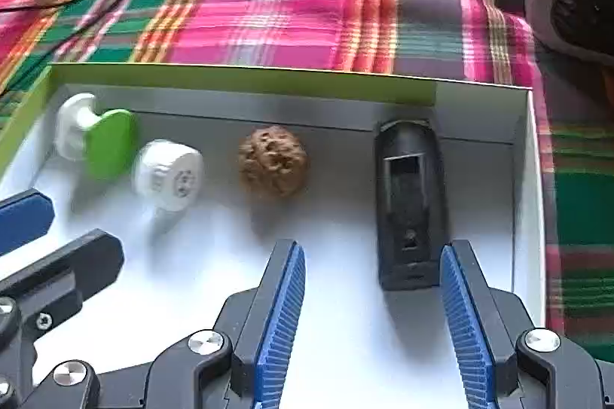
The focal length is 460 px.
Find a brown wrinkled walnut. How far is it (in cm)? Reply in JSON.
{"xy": [273, 160], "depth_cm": 17.4}
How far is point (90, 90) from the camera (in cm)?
21.7
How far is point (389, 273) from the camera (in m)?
0.15
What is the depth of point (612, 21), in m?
0.19
